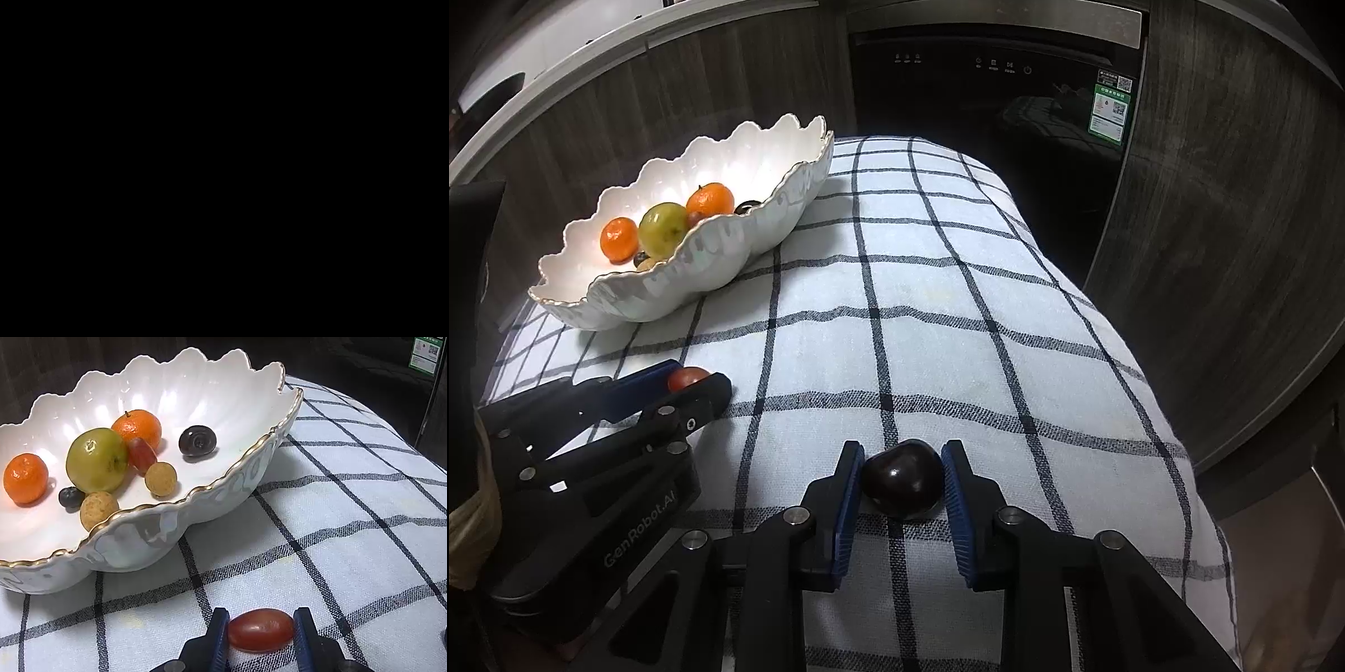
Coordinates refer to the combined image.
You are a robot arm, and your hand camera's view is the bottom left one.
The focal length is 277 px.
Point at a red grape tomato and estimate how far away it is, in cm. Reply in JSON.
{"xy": [260, 630], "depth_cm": 11.4}
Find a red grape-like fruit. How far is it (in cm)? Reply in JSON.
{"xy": [141, 455], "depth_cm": 17.8}
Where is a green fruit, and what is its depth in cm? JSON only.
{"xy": [97, 460], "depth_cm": 15.2}
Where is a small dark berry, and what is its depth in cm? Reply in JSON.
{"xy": [71, 497], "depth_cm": 16.4}
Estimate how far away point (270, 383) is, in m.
0.183
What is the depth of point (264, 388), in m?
0.189
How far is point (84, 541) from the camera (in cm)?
7.9
